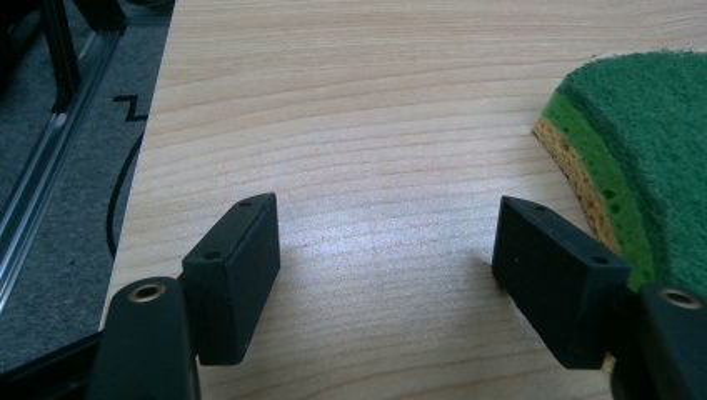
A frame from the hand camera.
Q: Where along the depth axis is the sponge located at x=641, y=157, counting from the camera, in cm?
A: ~9.6 cm
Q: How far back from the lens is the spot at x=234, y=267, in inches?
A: ~2.6 in
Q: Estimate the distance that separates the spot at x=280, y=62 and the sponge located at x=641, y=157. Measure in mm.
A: ~128 mm
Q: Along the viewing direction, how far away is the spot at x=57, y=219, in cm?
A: ~82.5 cm
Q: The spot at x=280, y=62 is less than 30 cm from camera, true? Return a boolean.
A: true
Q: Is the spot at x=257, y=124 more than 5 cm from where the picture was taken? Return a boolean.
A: true
